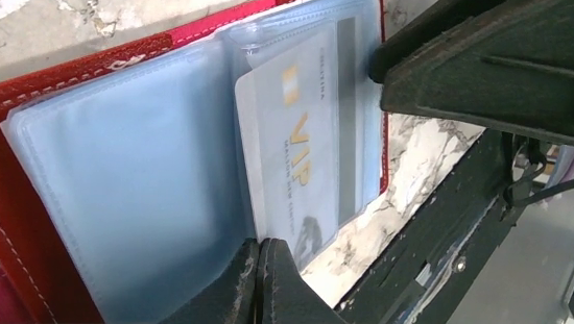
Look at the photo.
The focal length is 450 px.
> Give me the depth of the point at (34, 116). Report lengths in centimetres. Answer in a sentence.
From the lens, the point at (34, 116) is about 9.8 cm away.
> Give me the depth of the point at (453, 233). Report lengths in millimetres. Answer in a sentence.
The point at (453, 233) is at a depth of 310 mm.
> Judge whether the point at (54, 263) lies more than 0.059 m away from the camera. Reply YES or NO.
YES
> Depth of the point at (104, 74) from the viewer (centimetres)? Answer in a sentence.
In this image, the depth of the point at (104, 74) is roughly 11.5 cm.
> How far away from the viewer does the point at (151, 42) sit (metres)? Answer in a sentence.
The point at (151, 42) sits 0.123 m from the camera.
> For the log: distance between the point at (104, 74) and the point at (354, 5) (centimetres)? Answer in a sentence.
In the real scene, the point at (104, 74) and the point at (354, 5) are separated by 9.6 cm, point to point.
